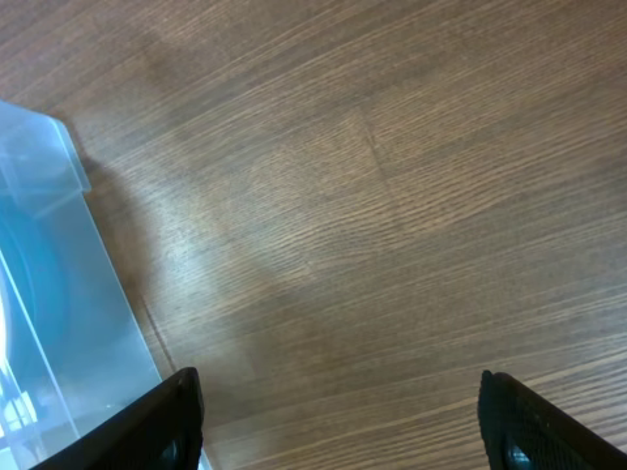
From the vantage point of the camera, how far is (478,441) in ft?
0.950

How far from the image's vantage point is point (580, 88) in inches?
9.97

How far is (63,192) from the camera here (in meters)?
0.348

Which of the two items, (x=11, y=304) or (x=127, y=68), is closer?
(x=11, y=304)

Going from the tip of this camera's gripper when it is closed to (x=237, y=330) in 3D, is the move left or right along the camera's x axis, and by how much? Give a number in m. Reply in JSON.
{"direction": "left", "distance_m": 0.067}

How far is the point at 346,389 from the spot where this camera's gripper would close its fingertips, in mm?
237

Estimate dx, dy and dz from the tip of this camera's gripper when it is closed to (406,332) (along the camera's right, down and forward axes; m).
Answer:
(0.059, 0.035, 0.205)

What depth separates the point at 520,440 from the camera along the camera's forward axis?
0.073 meters

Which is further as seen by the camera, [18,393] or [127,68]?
[127,68]

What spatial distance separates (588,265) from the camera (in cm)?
26.0

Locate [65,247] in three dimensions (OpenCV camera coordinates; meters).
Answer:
(-0.181, 0.009, 0.328)

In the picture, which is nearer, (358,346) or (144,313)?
(358,346)

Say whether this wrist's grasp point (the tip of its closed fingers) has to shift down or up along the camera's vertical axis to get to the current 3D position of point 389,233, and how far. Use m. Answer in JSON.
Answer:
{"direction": "up", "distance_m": 0.036}

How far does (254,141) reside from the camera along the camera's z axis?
0.322m

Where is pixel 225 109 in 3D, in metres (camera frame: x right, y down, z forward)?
(-0.066, -0.096, 0.327)

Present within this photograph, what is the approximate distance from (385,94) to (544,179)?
0.395 ft

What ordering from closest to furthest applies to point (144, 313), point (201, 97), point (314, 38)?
point (314, 38) → point (201, 97) → point (144, 313)

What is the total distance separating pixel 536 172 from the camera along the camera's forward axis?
265mm

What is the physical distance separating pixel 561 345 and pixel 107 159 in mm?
371

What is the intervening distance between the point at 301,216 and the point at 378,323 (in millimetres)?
96

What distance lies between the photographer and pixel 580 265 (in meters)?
0.261

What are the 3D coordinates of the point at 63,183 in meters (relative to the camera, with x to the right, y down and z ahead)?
(-0.196, -0.041, 0.352)

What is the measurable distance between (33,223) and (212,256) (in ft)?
0.396

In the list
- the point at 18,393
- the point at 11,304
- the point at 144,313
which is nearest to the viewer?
the point at 18,393

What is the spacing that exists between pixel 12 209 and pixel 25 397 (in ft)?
0.408

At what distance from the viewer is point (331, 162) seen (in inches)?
12.05

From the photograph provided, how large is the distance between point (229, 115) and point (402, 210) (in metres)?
0.150
